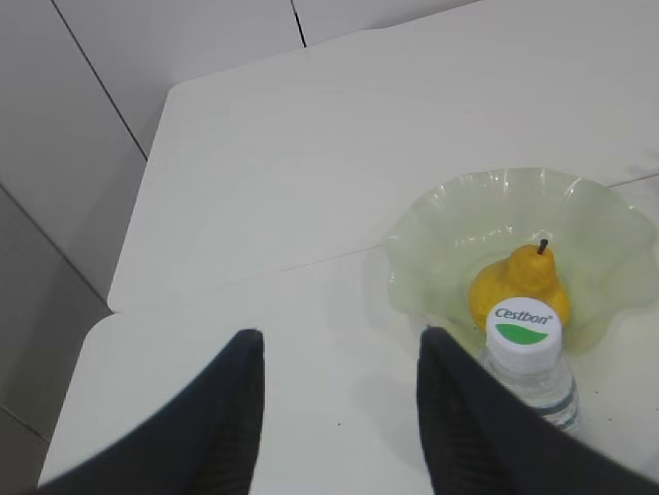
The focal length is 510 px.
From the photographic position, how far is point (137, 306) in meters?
0.570

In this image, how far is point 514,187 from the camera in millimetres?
494

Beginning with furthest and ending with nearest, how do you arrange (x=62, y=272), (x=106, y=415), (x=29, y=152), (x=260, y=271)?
(x=62, y=272)
(x=29, y=152)
(x=260, y=271)
(x=106, y=415)

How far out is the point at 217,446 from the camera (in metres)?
0.080

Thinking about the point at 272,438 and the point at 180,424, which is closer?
the point at 180,424

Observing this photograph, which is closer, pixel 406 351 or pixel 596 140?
pixel 406 351

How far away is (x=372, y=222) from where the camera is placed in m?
0.574

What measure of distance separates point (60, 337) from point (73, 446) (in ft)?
2.822

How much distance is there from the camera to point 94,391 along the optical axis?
19.60 inches

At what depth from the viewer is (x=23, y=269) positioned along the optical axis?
1140 millimetres

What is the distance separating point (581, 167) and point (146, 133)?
0.855 metres

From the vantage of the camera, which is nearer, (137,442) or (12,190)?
(137,442)

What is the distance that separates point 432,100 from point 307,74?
0.879ft

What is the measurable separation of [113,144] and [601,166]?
933 mm

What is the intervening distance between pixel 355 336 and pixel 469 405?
38.7 cm

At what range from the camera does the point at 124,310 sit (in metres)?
0.570

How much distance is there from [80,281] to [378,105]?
3.169 ft

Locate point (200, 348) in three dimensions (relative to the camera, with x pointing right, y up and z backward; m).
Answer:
(-0.126, -0.098, -0.502)

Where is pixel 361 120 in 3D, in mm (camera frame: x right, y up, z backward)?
(47, 186, -739)

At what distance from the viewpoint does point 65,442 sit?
1.524ft

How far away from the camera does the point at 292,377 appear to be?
1.486ft

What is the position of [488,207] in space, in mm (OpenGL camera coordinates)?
(157, 39, -500)

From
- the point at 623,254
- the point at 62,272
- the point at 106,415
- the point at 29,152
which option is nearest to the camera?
the point at 623,254
